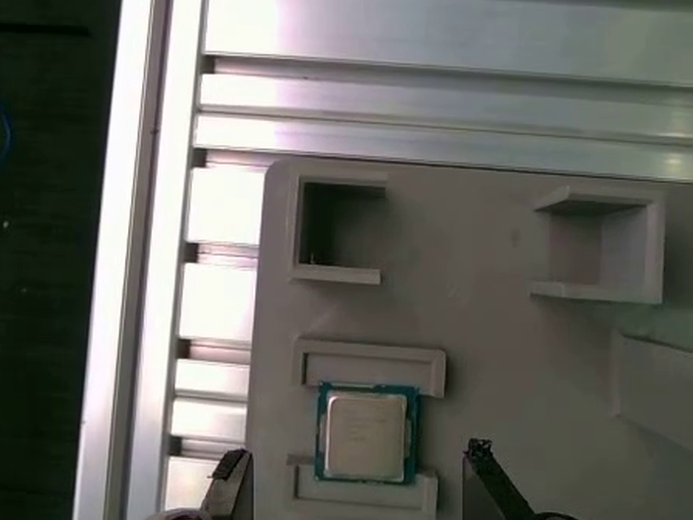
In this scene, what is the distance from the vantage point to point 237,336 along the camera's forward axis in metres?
0.253

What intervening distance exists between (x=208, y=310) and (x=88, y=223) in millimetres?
952

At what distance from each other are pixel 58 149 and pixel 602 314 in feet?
3.606

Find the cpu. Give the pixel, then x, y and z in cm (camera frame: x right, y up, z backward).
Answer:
(368, 434), at (0.8, -6.5, -23.1)

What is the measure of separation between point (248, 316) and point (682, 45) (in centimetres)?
21.2

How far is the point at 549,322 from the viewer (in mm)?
245

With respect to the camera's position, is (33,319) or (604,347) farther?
(33,319)

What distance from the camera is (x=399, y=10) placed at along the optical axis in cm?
25.2

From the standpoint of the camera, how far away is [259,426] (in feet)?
0.806

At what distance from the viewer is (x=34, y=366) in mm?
1103

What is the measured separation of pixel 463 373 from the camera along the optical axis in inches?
9.64

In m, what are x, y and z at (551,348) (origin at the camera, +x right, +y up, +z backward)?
(0.080, -0.035, -0.245)

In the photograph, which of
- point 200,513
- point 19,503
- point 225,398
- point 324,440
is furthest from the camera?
point 19,503

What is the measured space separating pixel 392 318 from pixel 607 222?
91mm

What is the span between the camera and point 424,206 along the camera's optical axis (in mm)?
246

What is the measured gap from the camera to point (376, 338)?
24.5 centimetres

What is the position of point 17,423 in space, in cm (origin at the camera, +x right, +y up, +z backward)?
(-60.1, -29.8, -110.3)

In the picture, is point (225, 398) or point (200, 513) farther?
point (225, 398)
